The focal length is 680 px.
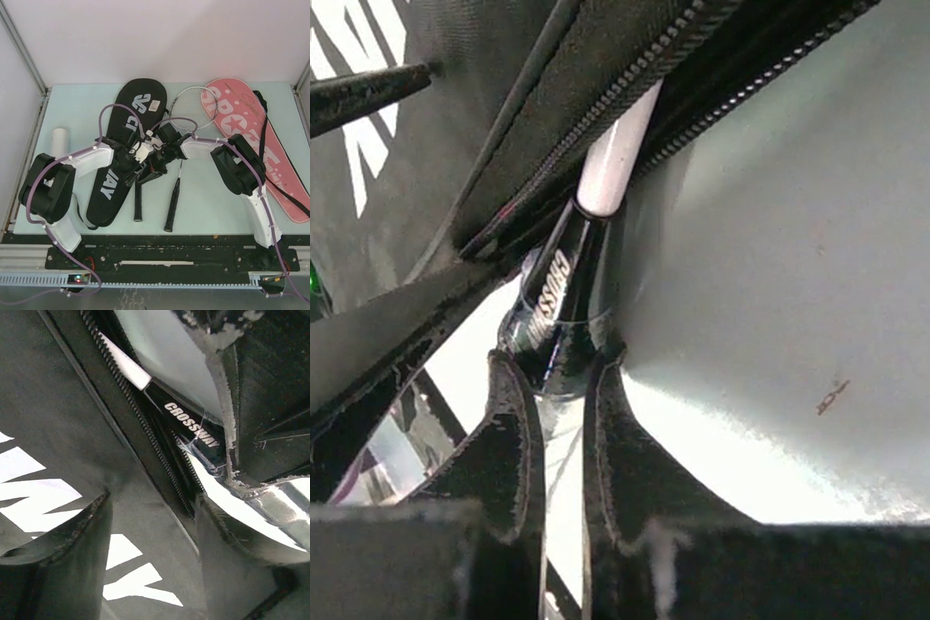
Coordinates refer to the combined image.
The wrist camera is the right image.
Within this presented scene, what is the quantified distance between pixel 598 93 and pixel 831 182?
3.2 centimetres

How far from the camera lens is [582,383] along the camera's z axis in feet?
0.402

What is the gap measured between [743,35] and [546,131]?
3.7 centimetres

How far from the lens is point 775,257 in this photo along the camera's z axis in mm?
99

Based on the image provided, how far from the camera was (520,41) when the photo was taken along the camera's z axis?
111 mm

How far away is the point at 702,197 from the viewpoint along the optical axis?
4.16 inches

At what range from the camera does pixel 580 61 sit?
3.42 inches

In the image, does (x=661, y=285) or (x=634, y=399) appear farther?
(x=634, y=399)

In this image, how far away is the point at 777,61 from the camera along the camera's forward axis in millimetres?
78

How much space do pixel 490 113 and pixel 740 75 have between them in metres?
0.064

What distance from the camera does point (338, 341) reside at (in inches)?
5.75

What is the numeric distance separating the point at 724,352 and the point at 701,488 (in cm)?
4.4

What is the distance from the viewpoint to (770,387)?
115mm

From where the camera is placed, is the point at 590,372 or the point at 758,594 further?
the point at 590,372

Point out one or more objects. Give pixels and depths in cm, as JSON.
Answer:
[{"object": "cover", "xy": [440, 63], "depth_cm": 14.1}]

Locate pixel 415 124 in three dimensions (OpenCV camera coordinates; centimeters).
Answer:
(-5.2, -4.7, 16.8)

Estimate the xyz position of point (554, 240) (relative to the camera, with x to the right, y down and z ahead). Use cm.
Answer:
(-1.2, -1.2, 11.7)
